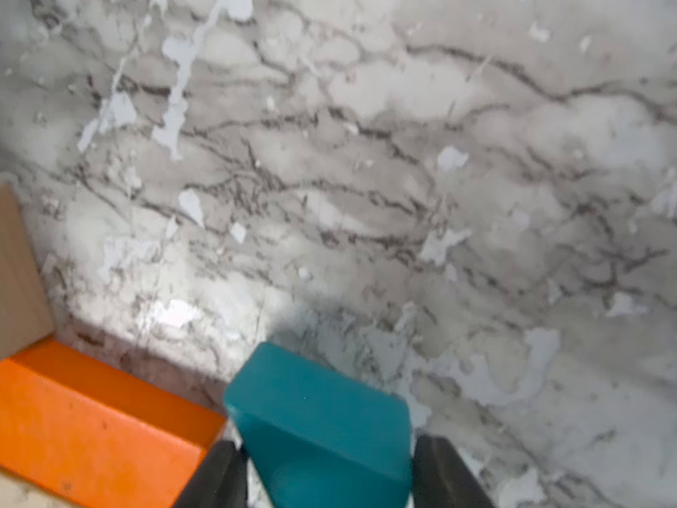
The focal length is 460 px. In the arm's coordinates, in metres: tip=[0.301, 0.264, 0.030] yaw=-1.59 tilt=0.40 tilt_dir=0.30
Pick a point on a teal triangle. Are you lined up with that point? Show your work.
Teal triangle: pixel (326, 431)
Where the gripper would land: (321, 471)
Error right in the image ≈ 0.002 m
Error up in the image ≈ 0.011 m
Image right, in the arm's axes = (cos(yaw), sin(yaw)) = (cos(-1.59), sin(-1.59)) = (-0.019, -1.000)
Image up, in the arm's axes = (-sin(yaw), cos(yaw)) = (1.000, -0.019)
Move = error right * image right + error up * image up = 0.002 * (-0.019, -1.000) + 0.011 * (1.000, -0.019) = (0.011, -0.002) m
Target = tip + move = (0.301, 0.264) + (0.011, -0.002) = (0.312, 0.262) m
Distance to move = sqrt(0.011^2 + (-0.002)^2) = 0.011 m
Lined up (within 0.02 m)? 0.011 < 0.02, so yes
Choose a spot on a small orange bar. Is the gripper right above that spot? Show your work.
Small orange bar: pixel (53, 414)
Where the gripper would land: (321, 471)
Error right in the image ≈ -0.068 m
Error up in the image ≈ 0.002 m
Image right, in the arm's axes = (cos(yaw), sin(yaw)) = (cos(-1.59), sin(-1.59)) = (-0.019, -1.000)
Image up, in the arm's axes = (-sin(yaw), cos(yaw)) = (1.000, -0.019)
Move = error right * image right + error up * image up = -0.068 * (-0.019, -1.000) + 0.002 * (1.000, -0.019) = (0.003, 0.068) m
Target = tip + move = (0.301, 0.264) + (0.003, 0.068) = (0.304, 0.332) m
Distance to move = sqrt(0.003^2 + 0.068^2) = 0.068 m
Lined up (within 0.02 m)? 0.068 >= 0.02, so no
